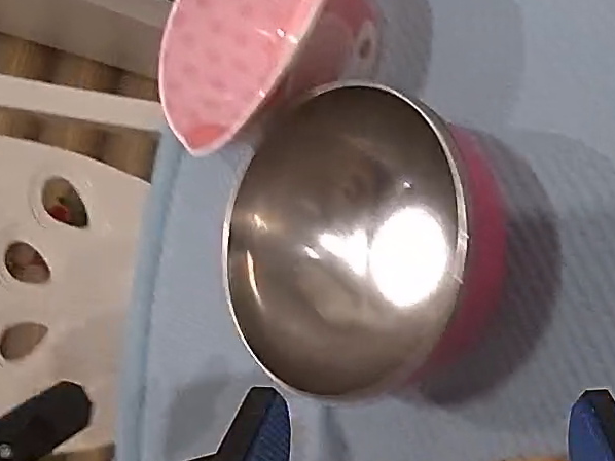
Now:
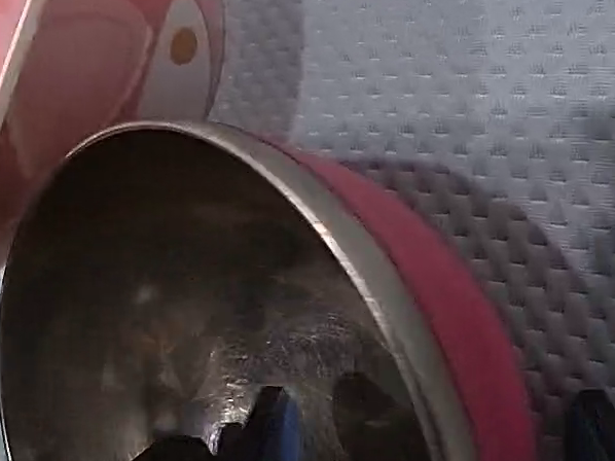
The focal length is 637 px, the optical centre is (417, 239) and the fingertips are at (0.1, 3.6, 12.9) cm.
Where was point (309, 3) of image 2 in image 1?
[436, 40]
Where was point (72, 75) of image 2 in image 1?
[318, 55]
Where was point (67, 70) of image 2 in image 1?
[311, 46]
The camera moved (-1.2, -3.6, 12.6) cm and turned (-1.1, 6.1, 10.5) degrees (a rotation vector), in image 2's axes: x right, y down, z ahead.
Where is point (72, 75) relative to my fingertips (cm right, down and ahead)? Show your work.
In image 1: (318, 55)
Lens distortion: too large to triangulate
Estimated depth ≈ 11.2 cm
Right of the camera ≈ -7.0 cm
Down from the camera ≈ -3.3 cm
From the fingertips = (right, down, depth) - fingertips = (-7.0, -3.3, 11.2) - (0.1, 3.6, 12.9) = (-7.1, -6.9, -1.7) cm
Would the fingertips close on that exact spot? no
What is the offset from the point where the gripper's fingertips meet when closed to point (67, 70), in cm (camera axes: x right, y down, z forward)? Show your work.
In image 1: (311, 46)
Lens distortion: too large to triangulate
Estimated depth ≈ 11.0 cm
Right of the camera ≈ -7.0 cm
Down from the camera ≈ -3.4 cm
From the fingertips = (right, down, depth) - fingertips = (-7.0, -3.4, 11.0) - (0.1, 3.6, 12.9) = (-7.1, -7.0, -1.9) cm
Would the fingertips close on that exact spot? no
